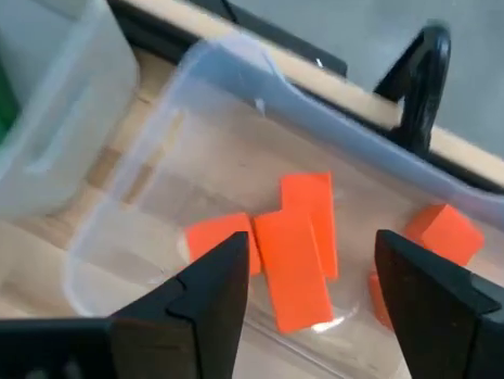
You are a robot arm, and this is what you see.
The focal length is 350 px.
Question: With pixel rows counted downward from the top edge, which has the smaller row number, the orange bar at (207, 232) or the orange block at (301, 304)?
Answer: The orange bar.

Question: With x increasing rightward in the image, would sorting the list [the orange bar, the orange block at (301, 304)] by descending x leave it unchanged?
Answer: No.

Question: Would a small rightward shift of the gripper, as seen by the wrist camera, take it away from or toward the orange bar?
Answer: Away from.

